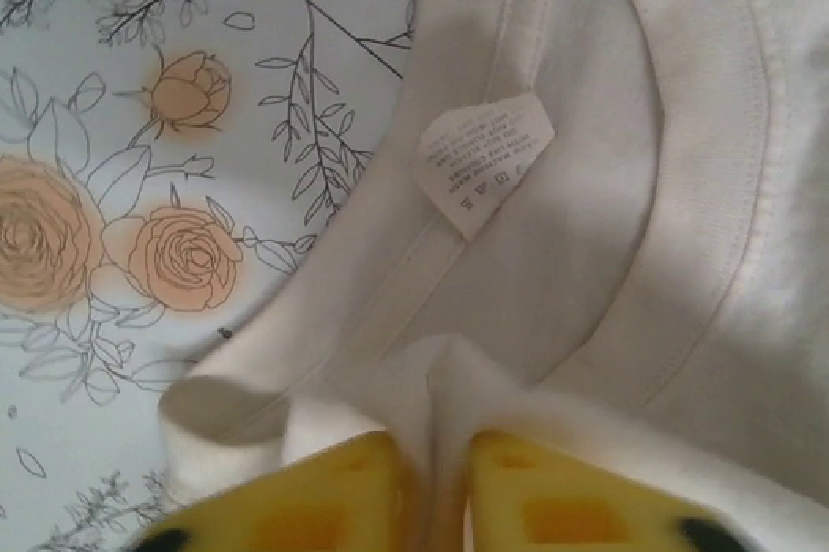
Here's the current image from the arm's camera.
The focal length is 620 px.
### Which way should a wrist camera swing, left or right, to re-center its view from the small white care label at (483, 158) to the ribbed collar at (700, 90)?
A. left
B. right
B.

### Wedging a spacer between the small white care label at (483, 158) and the ribbed collar at (700, 90), should it be placed just left or right of the ribbed collar at (700, 90) in the image?
A. left
B. right
A.

